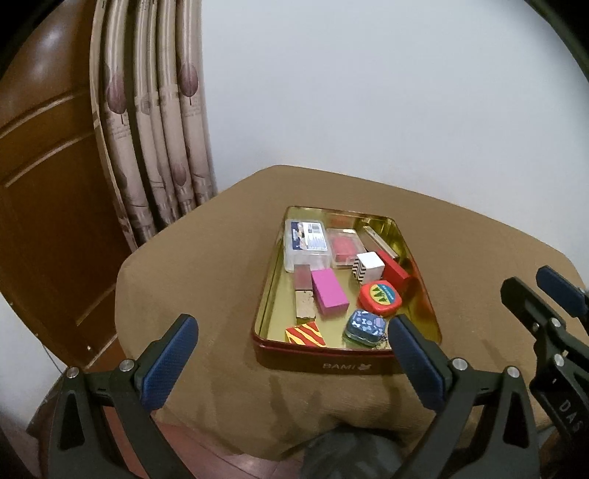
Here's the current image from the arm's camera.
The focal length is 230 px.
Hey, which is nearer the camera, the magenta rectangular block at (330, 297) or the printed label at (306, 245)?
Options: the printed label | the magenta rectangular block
the magenta rectangular block

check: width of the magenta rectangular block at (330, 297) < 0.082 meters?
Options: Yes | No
Yes

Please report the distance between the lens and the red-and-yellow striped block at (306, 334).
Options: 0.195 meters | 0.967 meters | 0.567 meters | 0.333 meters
0.195 meters

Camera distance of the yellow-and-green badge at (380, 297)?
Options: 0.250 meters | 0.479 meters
0.250 meters

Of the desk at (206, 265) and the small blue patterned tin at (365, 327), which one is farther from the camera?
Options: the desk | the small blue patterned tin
the desk

